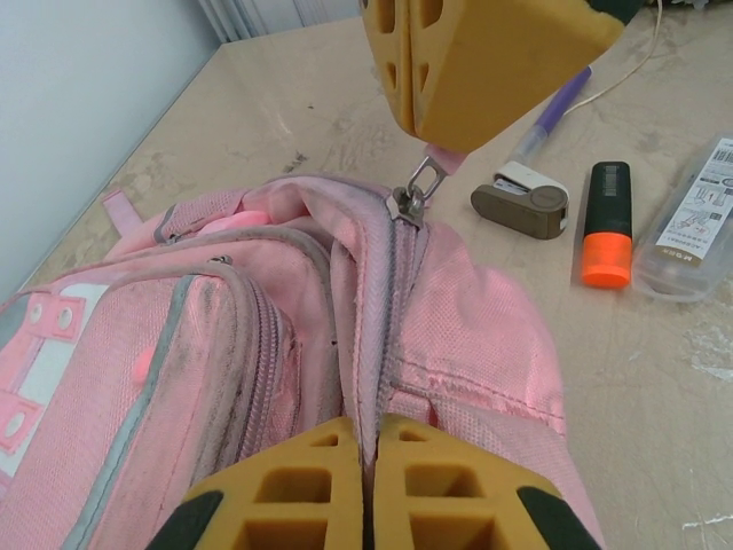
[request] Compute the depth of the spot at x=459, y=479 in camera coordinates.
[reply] About 0.072 m
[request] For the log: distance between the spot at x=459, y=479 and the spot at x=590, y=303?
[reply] About 0.234 m
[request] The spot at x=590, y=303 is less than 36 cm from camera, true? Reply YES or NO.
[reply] YES
